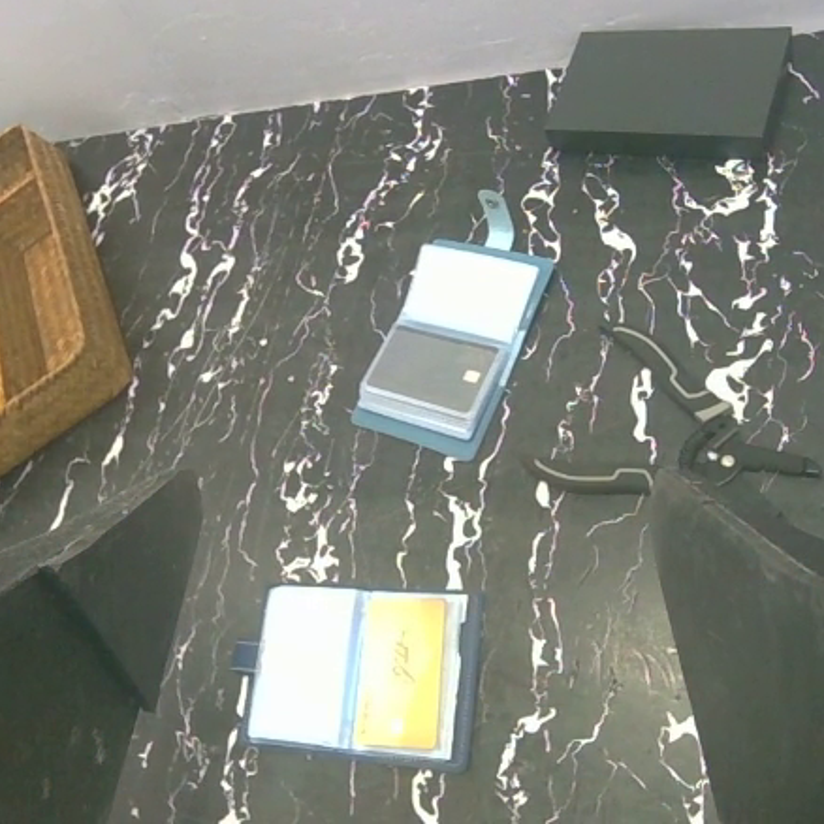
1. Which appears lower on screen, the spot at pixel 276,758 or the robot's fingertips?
The spot at pixel 276,758
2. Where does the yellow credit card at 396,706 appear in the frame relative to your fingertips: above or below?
Below
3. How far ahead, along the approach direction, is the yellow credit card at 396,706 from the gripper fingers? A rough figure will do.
Approximately 8 centimeters
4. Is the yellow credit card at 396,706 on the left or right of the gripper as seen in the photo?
Left
